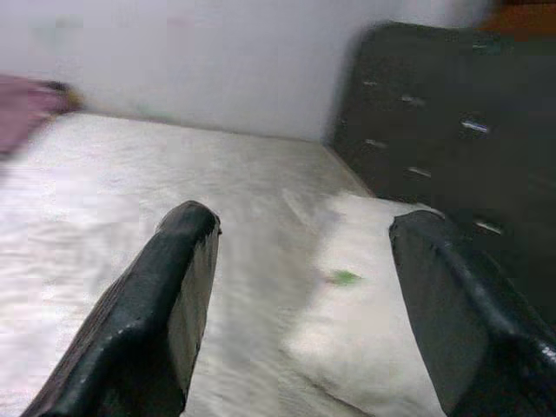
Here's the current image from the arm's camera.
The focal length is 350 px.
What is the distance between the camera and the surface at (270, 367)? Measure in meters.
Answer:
0.543m
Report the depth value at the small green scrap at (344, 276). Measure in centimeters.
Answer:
58.0cm
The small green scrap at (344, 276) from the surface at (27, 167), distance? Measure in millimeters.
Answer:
846mm
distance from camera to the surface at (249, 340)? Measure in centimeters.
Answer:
57.9cm
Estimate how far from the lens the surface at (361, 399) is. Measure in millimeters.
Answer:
476mm
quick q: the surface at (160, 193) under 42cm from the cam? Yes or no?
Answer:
no
